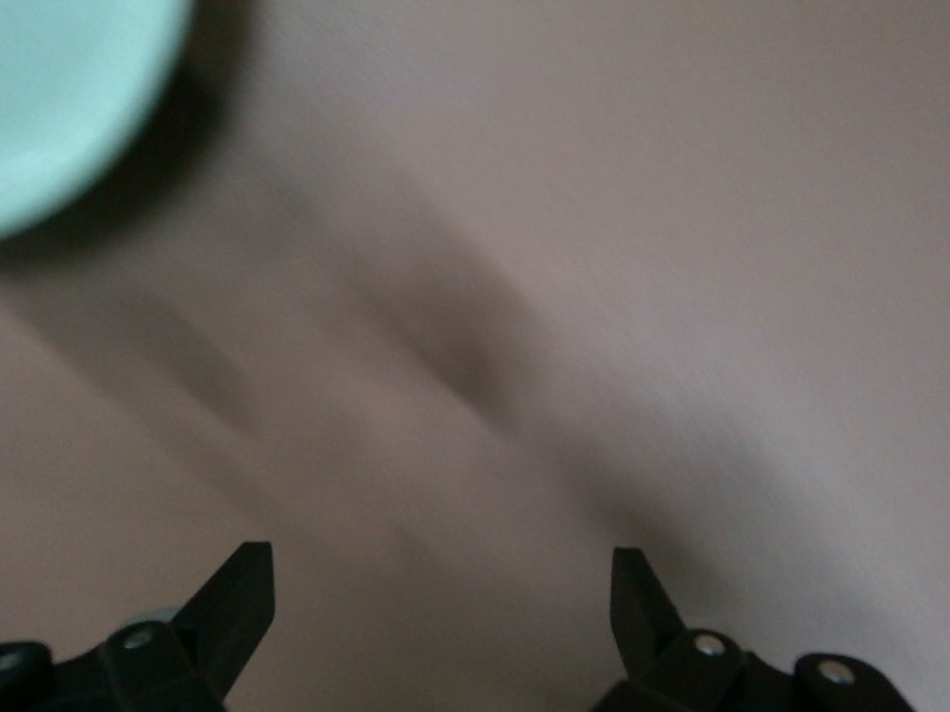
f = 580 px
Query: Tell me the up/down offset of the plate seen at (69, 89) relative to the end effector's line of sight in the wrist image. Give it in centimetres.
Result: up: 14.0 cm
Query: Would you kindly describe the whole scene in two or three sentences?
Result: A gripper with two black jaws, seen at the bottom of the view, is open above a plain, pale surface marked by soft, blurry shadows. Part of a rounded, light turquoise object shows in the top left corner. Nothing is held between the jaws.
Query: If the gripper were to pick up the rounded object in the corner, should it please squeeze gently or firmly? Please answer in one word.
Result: Gently
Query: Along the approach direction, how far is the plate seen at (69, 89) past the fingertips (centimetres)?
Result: approx. 1.2 cm
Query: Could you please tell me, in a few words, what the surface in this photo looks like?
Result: A plain, smooth, pale greyish surface
